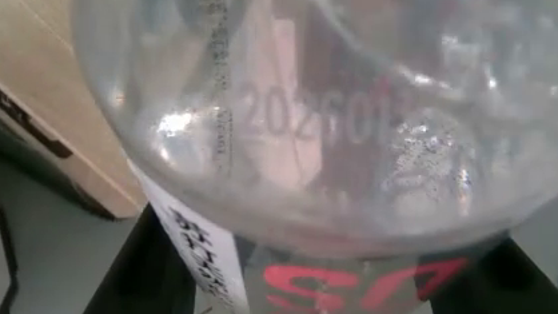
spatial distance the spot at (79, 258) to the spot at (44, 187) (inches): 7.2
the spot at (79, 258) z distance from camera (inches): 39.0
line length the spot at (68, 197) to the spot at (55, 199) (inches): 1.2
